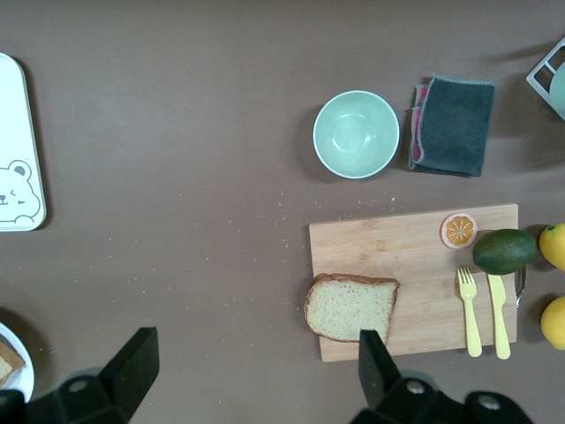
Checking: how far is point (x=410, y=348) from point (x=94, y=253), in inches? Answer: 22 inches.
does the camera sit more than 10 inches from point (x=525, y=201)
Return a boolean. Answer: True
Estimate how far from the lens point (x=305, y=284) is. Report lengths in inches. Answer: 22 inches.
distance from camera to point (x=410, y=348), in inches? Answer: 23 inches.
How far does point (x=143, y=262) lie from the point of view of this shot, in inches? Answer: 22 inches.
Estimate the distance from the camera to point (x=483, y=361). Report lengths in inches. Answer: 23 inches.
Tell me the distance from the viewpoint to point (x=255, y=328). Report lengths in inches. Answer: 23 inches.
